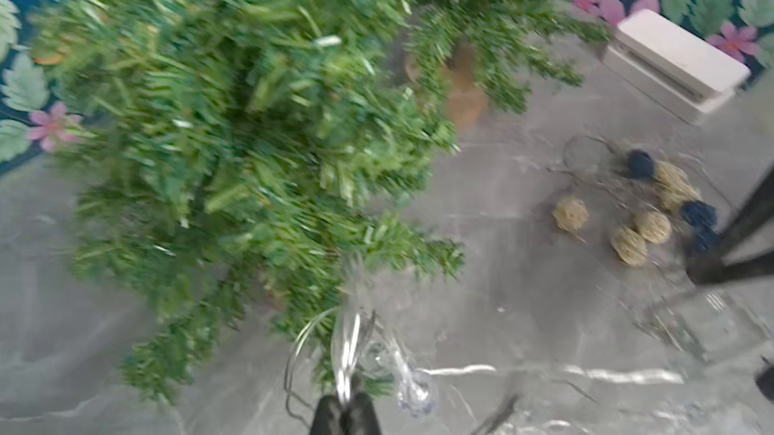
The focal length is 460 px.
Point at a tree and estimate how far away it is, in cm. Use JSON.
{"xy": [220, 45], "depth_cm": 22.5}
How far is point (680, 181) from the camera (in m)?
0.506
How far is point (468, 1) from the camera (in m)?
0.443
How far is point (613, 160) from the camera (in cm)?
54.6
